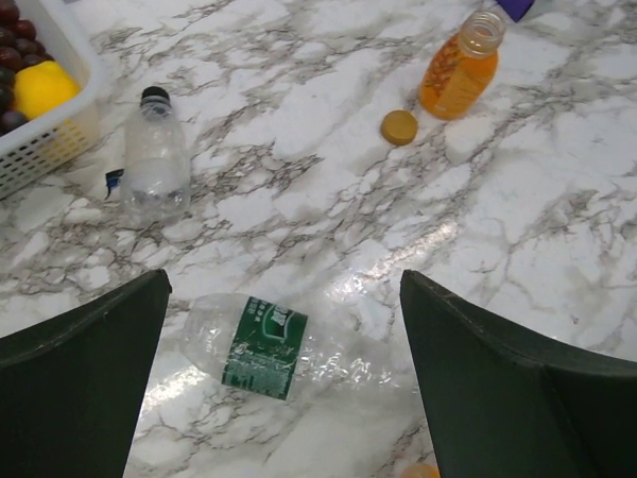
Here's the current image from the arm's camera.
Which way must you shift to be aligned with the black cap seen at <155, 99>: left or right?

left

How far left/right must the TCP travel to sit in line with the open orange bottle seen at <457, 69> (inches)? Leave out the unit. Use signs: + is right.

+6.4

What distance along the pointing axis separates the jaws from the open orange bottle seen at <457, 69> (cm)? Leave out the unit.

30.5

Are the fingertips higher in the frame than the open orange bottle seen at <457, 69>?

no

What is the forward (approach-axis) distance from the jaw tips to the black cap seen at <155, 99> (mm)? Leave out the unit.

297

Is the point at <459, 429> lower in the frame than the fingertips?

yes

